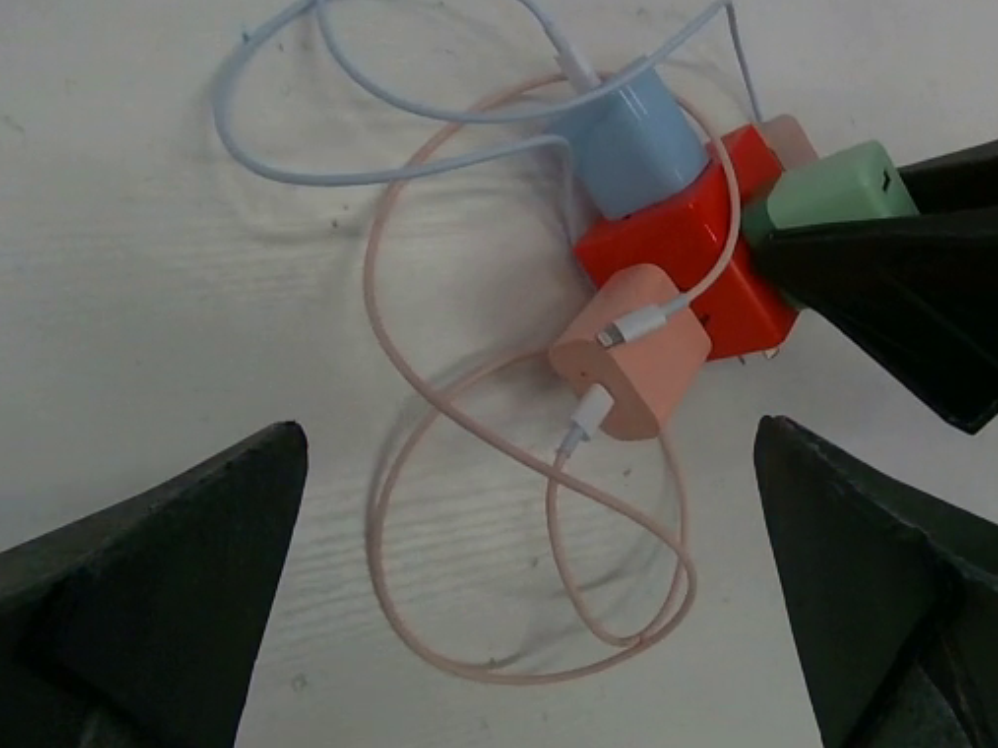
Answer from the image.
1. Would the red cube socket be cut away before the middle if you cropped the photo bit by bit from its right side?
yes
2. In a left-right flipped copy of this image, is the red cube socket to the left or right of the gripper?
left
